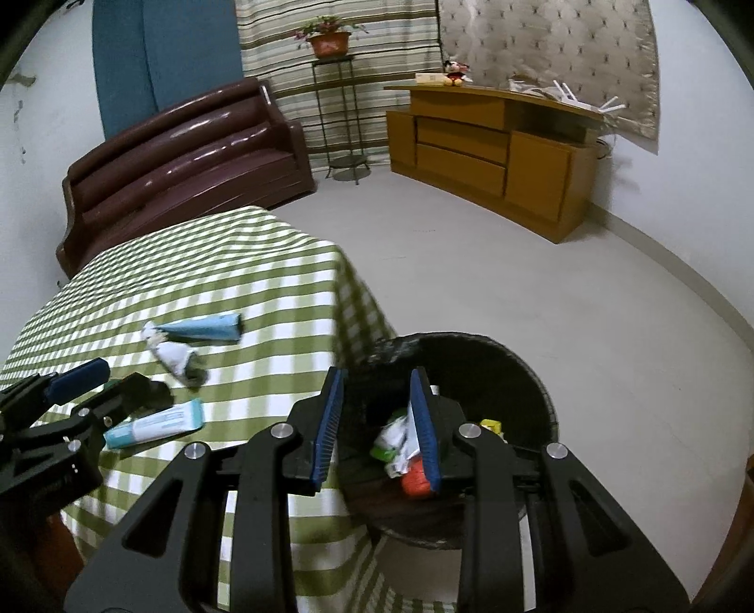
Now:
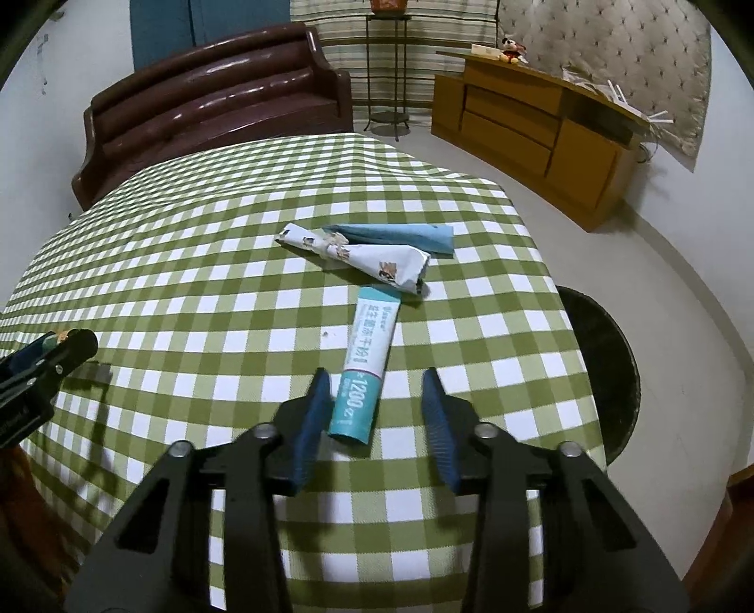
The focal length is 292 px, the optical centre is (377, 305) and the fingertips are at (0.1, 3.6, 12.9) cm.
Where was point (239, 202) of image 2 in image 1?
[133, 300]
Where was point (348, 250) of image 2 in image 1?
[158, 348]
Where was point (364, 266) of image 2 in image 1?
[163, 361]
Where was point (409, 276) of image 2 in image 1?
[181, 369]
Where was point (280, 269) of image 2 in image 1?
[138, 359]
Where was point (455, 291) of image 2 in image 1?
[226, 376]
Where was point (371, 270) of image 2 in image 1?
[166, 365]
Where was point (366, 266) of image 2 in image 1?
[164, 361]
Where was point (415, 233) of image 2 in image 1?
[207, 326]
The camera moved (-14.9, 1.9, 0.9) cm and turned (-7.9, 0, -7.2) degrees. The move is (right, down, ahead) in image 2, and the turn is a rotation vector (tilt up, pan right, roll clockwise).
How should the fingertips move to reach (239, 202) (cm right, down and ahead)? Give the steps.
Same point in image 1: (133, 300)
Lens distortion: too large to triangulate
Depth by eye: about 23.0 cm
Right of the camera: about -12.4 cm
Down from the camera: about -9.2 cm
From the fingertips = (right, down, depth) - fingertips = (-12.4, -9.2, 23.0) - (0.1, 3.6, 12.9) = (-12.5, -12.8, 10.1) cm
Is that point where the fingertips would close? no
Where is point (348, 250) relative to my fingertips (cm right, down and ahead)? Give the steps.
Same point in image 1: (158, 348)
Lens distortion: too large to triangulate
Depth by eye: about 17.1 cm
Right of the camera = (x - centre x) * depth / focal length = (348 - 377) * 17.1 / 292 = -1.7 cm
Down from the camera = (y - centre y) * depth / focal length = (250 - 305) * 17.1 / 292 = -3.2 cm
From the fingertips = (right, down, depth) - fingertips = (-1.7, -3.2, 17.1) - (0.1, 3.6, 12.9) = (-1.8, -6.8, 4.2) cm
Is that point where the fingertips would close? no
